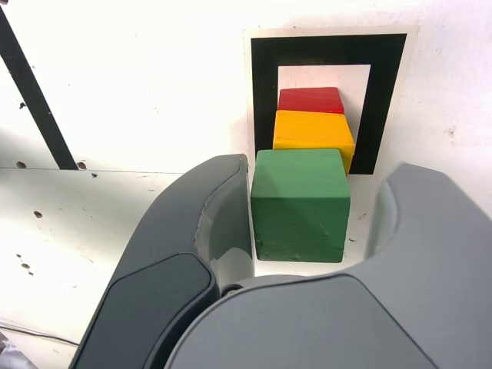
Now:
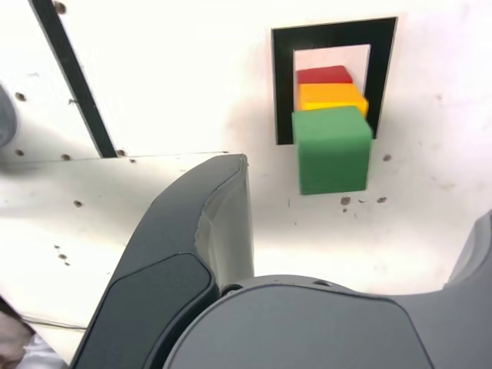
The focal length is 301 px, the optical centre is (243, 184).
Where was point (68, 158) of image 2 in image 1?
[24, 166]
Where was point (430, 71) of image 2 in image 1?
[442, 101]
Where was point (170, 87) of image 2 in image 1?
[132, 97]
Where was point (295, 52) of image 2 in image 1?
[279, 68]
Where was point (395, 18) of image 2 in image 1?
[404, 35]
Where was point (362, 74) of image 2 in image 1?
[360, 99]
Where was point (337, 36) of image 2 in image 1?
[330, 52]
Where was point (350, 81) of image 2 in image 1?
[341, 111]
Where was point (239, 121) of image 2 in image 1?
[213, 141]
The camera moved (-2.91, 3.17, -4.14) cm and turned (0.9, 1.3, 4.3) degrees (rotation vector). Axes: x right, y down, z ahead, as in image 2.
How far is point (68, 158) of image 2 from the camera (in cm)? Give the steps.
Same point in image 1: (24, 166)
Lens distortion: small
Corrected for the turn = (24, 166) rotated by (-0.9, -1.3, -4.3) degrees = (13, 187)
Shift in x = 13 - 68 = -55 px
Pixels from centre = 13 - 243 = -230 px
Depth = (focal length * move right - pixels from centre * move ahead) / shift = (301 * (-2.91) - (-230) * (-4.14)) / (-55) = (-875.91 - 952.2) / (-55) = -1828.11 / (-55) = 33.2 cm
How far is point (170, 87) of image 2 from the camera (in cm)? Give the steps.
Same point in image 1: (132, 97)
Lens distortion: small
Corrected for the turn = (132, 97) rotated by (-0.9, -1.3, -4.3) degrees = (119, 110)
Shift in x = 119 - 170 = -51 px
Pixels from centre = 119 - 243 = -124 px
Depth = (focal length * move right - pixels from centre * move ahead) / shift = (301 * (-2.91) - (-124) * (-4.14)) / (-51) = (-875.91 - 513.36) / (-51) = -1389.27 / (-51) = 27.2 cm
